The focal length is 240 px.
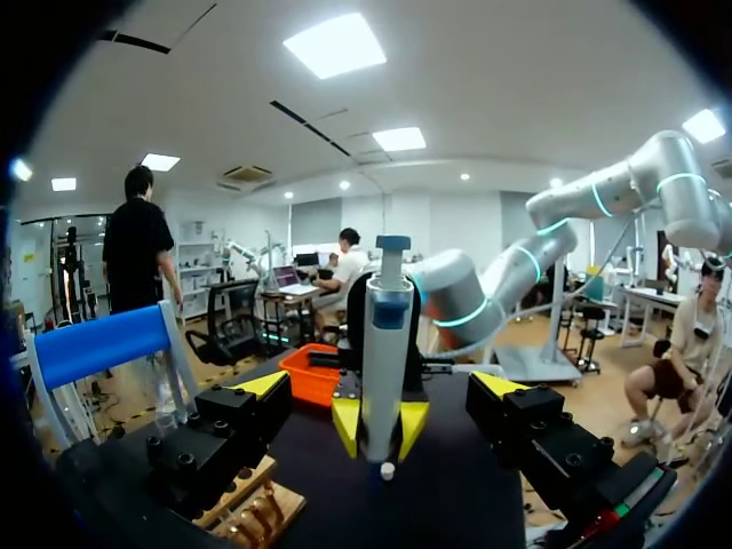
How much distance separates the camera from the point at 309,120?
217.8 centimetres

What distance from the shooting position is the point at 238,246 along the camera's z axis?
2492 mm

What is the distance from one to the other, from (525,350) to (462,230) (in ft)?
10.910

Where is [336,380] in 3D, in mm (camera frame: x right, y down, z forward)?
(-81, 186, 449)

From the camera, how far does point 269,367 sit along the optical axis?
25.77 inches

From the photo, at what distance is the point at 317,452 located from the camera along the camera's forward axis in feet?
1.122

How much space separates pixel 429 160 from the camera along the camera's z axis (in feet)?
11.043

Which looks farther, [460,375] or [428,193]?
[428,193]

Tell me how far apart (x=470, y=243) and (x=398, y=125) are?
10.456ft

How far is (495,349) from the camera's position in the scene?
7.614ft

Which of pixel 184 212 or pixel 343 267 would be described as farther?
pixel 184 212

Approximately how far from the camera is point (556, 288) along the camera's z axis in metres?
1.811

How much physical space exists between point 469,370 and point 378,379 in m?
1.695

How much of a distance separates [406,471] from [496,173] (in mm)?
4461

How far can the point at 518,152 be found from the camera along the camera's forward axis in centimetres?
273.5

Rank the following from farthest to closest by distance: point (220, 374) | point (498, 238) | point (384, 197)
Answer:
point (384, 197) → point (498, 238) → point (220, 374)

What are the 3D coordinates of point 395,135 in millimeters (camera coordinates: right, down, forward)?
(216, -1873, 2600)

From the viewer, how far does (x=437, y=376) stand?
2.042 feet

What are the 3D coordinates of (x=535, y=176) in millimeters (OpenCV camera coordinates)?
(2817, -1952, 3337)

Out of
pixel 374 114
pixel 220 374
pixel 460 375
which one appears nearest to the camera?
pixel 460 375

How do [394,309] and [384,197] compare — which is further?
[384,197]

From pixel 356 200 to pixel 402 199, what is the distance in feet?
3.885

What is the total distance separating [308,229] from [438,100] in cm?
495.4
